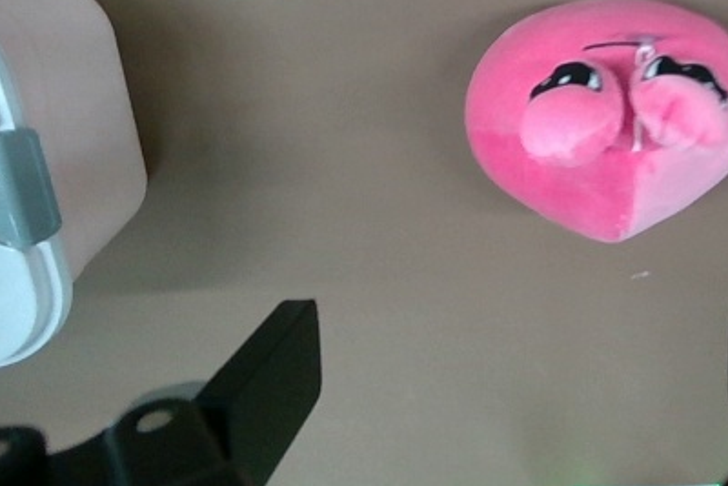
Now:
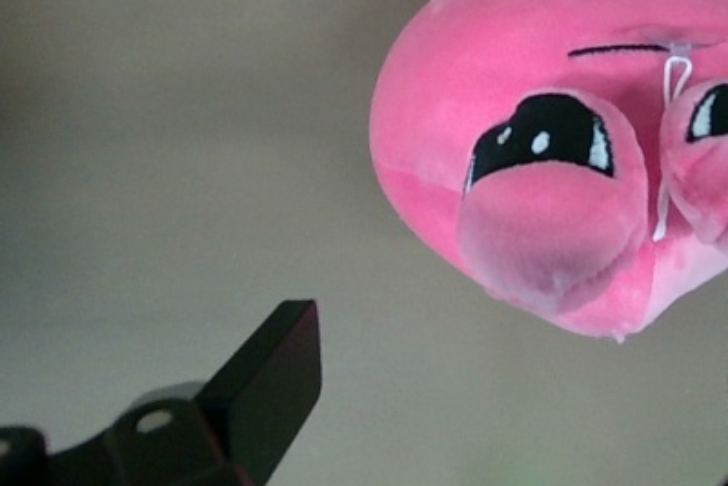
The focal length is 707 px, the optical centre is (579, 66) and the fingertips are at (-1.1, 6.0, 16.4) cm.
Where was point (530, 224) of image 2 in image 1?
[556, 111]
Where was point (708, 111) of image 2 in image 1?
[655, 67]
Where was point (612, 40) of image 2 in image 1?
[608, 40]
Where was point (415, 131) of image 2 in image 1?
[493, 103]
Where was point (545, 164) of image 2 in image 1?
[564, 87]
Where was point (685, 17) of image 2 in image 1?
[653, 28]
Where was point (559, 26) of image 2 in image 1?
[578, 34]
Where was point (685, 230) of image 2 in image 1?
[652, 144]
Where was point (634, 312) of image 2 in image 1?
[626, 208]
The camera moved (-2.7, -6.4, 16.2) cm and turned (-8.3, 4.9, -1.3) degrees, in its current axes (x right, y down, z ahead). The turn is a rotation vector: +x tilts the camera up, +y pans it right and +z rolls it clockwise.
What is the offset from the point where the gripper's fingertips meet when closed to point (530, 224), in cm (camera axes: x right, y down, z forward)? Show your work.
In image 1: (556, 111)
Lens distortion: small
With the camera's turn undone = (556, 111) rotated by (8.3, -4.9, 1.3) degrees = (495, 7)
Parallax in y = 7 - 224 = -217 px
Pixels from centre = 7 - 66 = -59 px
Depth = (focal length * move down - pixels from centre * move ahead) / parallax = (707 * (-6.4) - (-59) * 16.2) / (-217) = (-4524.8 - (-955.8)) / (-217) = -3569 / (-217) = 16.4 cm
Right of the camera = (x - centre x) * depth / focal length = (530 - 579) * 16.4 / 707 = -1.1 cm
Down from the camera = (y - centre y) * depth / focal length = (224 - 66) * 16.4 / 707 = 3.7 cm
Offset = (right, down, depth) - fingertips = (-1.1, 3.7, 16.4) - (-1.1, 6.0, 16.4) = (0.0, -2.3, 0.0) cm
Between the fingers? no
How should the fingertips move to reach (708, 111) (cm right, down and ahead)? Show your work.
In image 1: (655, 67)
Lens distortion: small
With the camera's turn undone = (655, 67) rotated by (8.3, -4.9, 1.3) degrees = (596, -35)
Parallax in y = -35 - 111 = -146 px
Pixels from centre = -35 - 66 = -101 px
Depth = (focal length * move down - pixels from centre * move ahead) / parallax = (707 * (-6.4) - (-101) * 16.2) / (-146) = (-4524.8 - (-1636.2)) / (-146) = -2888.6 / (-146) = 19.8 cm
Right of the camera = (x - centre x) * depth / focal length = (708 - 579) * 19.8 / 707 = 3.6 cm
Down from the camera = (y - centre y) * depth / focal length = (111 - 66) * 19.8 / 707 = 1.3 cm
Offset = (right, down, depth) - fingertips = (3.6, 1.3, 19.8) - (-1.1, 6.0, 16.4) = (4.7, -4.7, 3.4) cm
Between the fingers? no
